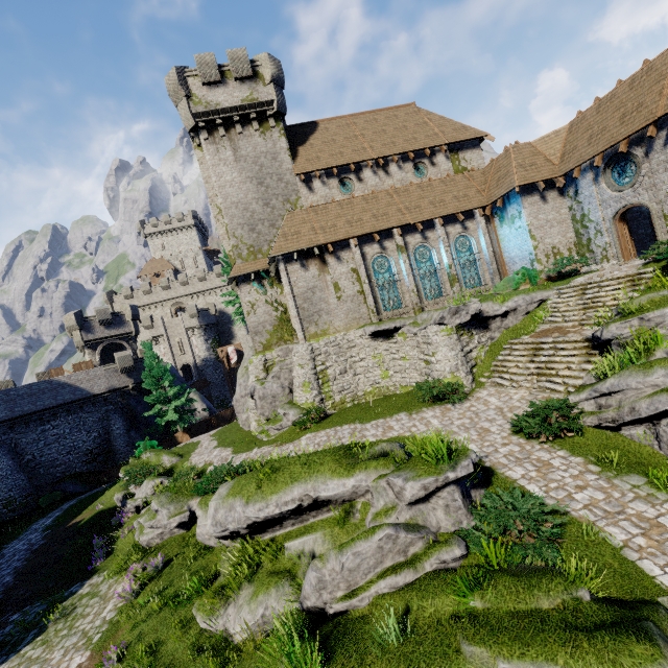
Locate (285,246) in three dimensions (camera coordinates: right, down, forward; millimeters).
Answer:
(-3036, -5451, 20891)

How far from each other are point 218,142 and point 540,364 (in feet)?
79.8

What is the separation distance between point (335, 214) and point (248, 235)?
6374 millimetres

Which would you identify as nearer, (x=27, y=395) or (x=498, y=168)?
(x=498, y=168)

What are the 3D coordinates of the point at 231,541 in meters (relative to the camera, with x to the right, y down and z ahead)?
(-3.82, 7.70, 12.41)

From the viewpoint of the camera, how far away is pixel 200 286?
57.1m

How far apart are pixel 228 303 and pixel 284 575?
95.0 feet

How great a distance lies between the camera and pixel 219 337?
190 feet

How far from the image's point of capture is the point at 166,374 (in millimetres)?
32000

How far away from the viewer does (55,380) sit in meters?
31.3

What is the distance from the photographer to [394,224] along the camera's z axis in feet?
71.5

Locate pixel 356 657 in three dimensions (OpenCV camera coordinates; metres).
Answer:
(0.37, 5.33, 5.51)

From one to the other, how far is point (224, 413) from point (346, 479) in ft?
94.9

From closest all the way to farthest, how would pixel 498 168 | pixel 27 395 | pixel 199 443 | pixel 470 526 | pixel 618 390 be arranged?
pixel 470 526, pixel 618 390, pixel 498 168, pixel 199 443, pixel 27 395

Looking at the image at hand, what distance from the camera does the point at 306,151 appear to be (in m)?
25.2

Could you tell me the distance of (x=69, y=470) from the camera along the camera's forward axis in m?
31.3

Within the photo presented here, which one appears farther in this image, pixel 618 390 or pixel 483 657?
pixel 618 390

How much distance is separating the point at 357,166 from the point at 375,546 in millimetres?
24736

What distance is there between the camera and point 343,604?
22.3ft

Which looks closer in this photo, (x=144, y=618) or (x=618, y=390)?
(x=618, y=390)

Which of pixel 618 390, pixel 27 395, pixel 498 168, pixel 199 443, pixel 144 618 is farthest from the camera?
pixel 27 395

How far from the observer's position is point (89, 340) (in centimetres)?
3666

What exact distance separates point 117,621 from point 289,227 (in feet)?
66.8
